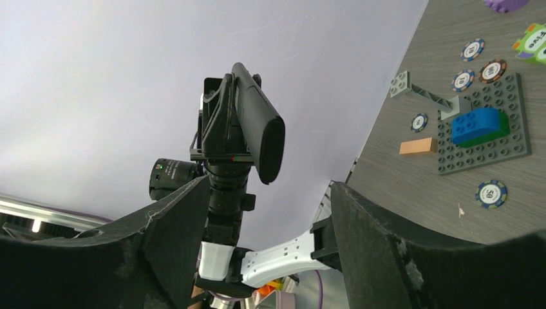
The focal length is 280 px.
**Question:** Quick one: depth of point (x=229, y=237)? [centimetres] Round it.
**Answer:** ~40 centimetres

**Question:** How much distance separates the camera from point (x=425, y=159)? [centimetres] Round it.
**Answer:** ~51 centimetres

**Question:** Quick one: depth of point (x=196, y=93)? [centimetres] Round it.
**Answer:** ~67 centimetres

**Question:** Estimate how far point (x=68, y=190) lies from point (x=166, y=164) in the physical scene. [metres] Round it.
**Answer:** ~0.50 metres

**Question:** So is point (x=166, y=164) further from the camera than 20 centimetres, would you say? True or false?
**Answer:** true

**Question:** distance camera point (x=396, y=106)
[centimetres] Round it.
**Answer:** ~64 centimetres

